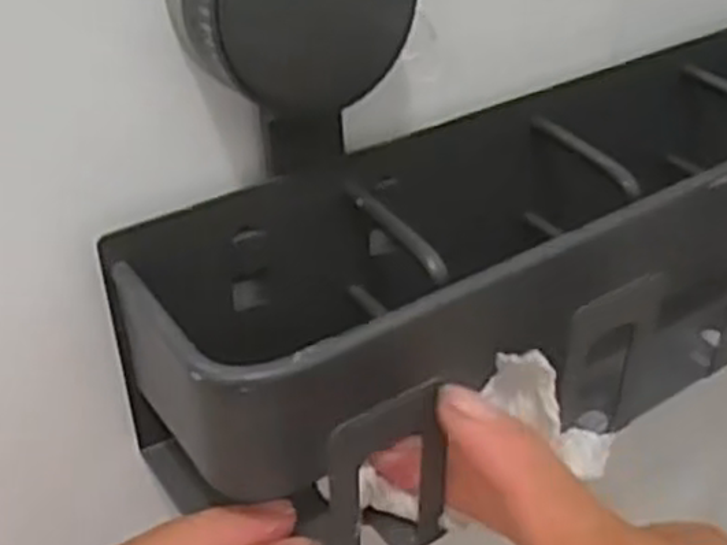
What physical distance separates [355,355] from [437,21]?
11.8 cm

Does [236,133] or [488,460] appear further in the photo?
[236,133]

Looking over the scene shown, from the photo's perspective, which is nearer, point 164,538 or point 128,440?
point 164,538

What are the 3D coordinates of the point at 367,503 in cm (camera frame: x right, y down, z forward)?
(0.1, 6.5, 26.9)

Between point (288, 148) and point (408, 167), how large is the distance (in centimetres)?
4.6

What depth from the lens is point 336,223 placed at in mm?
291

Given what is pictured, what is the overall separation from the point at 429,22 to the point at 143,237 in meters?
0.109

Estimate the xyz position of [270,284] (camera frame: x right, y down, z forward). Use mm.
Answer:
(-27, 3, 287)

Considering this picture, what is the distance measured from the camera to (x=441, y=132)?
0.299 meters

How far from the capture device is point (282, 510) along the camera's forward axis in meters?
0.266

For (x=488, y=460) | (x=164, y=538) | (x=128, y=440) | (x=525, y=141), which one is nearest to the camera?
(x=488, y=460)

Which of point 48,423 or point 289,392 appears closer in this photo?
point 289,392

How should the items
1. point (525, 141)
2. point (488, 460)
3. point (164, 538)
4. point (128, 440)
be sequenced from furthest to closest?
point (525, 141)
point (128, 440)
point (164, 538)
point (488, 460)

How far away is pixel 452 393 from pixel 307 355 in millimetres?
36

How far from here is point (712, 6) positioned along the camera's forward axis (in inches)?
14.73

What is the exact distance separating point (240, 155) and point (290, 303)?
50 mm

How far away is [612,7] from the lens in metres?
0.321

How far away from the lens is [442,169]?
0.306 meters

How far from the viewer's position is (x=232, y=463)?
0.813 feet

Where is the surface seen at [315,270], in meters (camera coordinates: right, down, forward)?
(-0.014, -0.001, 0.295)

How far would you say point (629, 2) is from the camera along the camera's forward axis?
34.6cm

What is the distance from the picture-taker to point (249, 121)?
269 millimetres

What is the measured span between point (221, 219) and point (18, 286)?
0.054 m
